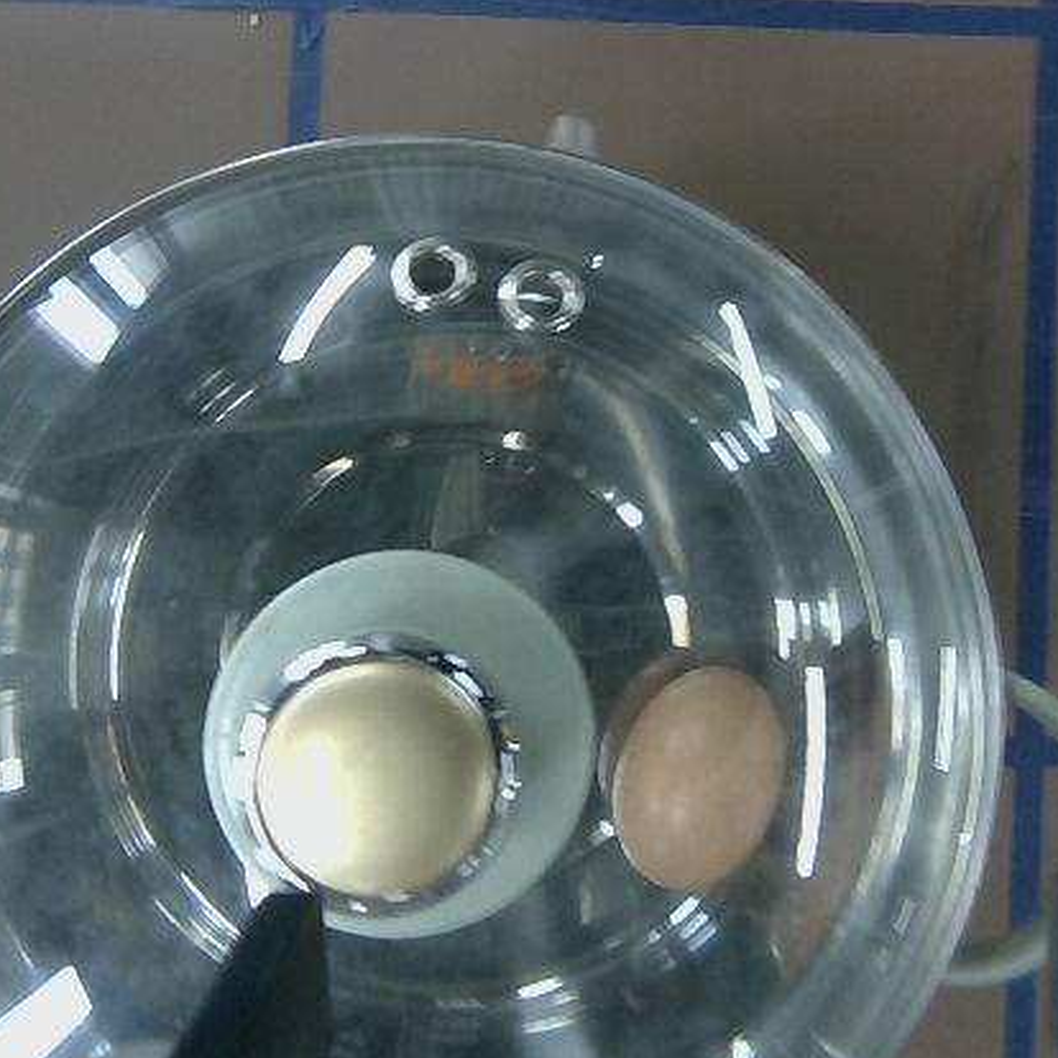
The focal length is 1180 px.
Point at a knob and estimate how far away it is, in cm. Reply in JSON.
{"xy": [379, 778], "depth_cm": 18.2}
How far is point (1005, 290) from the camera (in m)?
0.379
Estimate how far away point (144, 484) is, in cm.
27.1
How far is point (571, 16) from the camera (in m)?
0.378
